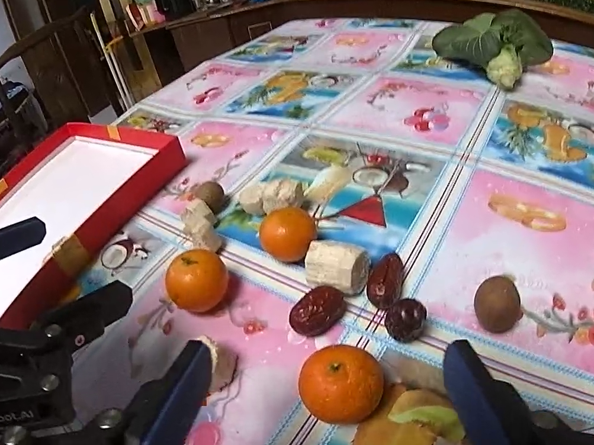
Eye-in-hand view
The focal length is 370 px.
**After img = np.flipud(img), which side of the brown fruit at (495, 298) is the orange at (341, 380) on, right or left?**
Left.

**Which direction, left or right, would a camera pan that heads away from the brown fruit at (495, 298)?**
Left.

